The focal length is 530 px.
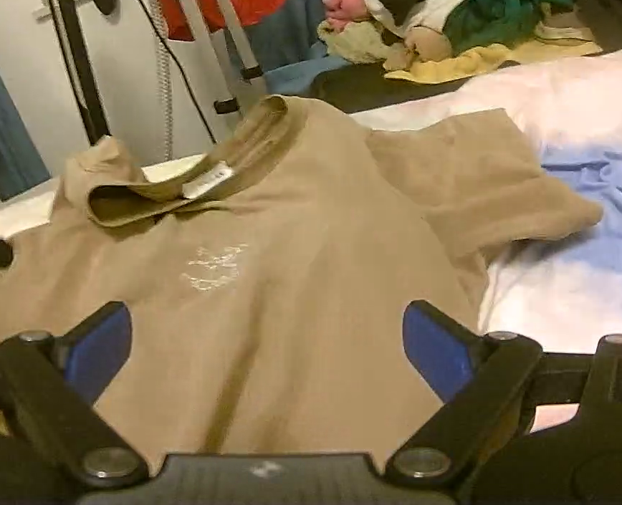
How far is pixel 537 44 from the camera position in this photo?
0.97 meters

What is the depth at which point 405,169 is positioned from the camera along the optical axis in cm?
41.3

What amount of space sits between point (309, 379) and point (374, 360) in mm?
37

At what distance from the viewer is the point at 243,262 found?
382 mm

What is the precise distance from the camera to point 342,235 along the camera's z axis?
0.38 meters

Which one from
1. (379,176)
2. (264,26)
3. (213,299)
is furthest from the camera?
(264,26)

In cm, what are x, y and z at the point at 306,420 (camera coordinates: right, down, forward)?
(-0.1, 8.8, 27.0)

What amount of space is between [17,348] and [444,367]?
84 mm

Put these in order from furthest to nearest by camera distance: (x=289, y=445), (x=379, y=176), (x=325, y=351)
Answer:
1. (x=379, y=176)
2. (x=325, y=351)
3. (x=289, y=445)

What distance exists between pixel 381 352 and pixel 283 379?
0.06 metres

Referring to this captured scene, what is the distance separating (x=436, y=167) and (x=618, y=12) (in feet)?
2.68

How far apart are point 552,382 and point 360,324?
0.23 m

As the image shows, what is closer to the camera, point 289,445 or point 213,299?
point 289,445

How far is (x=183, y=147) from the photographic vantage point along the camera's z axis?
5.558 ft

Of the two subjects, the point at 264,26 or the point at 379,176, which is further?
the point at 264,26

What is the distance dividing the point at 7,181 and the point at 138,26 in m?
0.75

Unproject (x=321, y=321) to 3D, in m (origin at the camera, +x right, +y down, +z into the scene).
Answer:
(0.007, 0.042, 0.323)

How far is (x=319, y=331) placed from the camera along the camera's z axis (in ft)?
1.04

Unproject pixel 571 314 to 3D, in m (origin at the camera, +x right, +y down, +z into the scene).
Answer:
(0.151, 0.040, 0.283)

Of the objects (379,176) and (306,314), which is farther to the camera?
(379,176)

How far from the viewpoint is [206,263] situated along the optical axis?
0.39 metres

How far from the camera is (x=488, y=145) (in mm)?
402

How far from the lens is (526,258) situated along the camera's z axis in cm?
32.8
